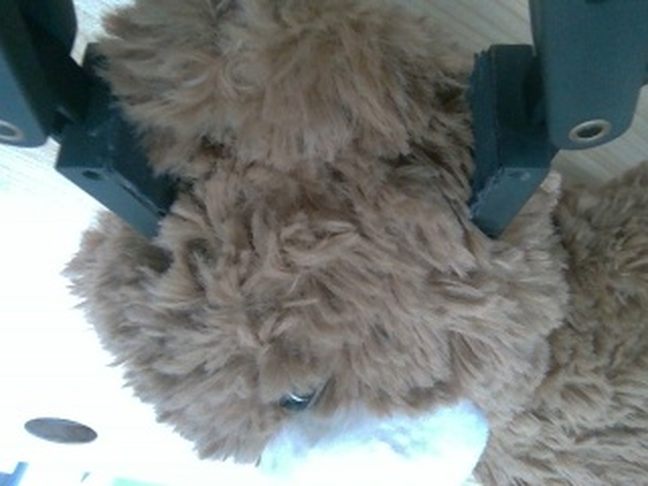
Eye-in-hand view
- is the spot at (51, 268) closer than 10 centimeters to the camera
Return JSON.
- {"result": false}
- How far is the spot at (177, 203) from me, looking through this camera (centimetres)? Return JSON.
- {"result_cm": 8.0}
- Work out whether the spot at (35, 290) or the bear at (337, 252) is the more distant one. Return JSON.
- {"result": "spot at (35, 290)"}
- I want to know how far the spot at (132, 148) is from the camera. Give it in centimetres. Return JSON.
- {"result_cm": 7.5}
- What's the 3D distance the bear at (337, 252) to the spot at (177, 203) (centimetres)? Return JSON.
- {"result_cm": 2.9}
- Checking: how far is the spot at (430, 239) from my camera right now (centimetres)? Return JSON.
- {"result_cm": 7.6}
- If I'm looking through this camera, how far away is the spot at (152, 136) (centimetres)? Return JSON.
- {"result_cm": 7.6}
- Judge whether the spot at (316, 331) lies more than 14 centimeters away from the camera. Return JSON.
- {"result": false}
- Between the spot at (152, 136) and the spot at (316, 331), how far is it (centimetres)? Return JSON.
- {"result_cm": 4.4}
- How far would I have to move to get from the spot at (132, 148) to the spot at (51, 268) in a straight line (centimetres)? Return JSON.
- {"result_cm": 17.7}
